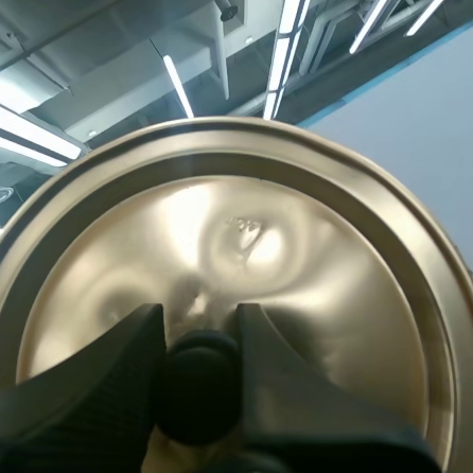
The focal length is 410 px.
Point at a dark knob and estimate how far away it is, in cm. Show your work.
Pixel: (197, 388)
Edge pixels: (196, 331), (196, 444)
Apparent size = 444 − 331 = 113 px
Physical size ≈ 3.0 cm
Distance from the camera = focal length × physical size / apparent size = 410 × 3.0 / 113 = 10.9 cm
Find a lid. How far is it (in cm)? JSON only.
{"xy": [322, 272], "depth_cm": 13.8}
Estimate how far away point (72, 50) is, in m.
2.169
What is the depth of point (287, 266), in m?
0.139
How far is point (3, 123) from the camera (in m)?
2.085
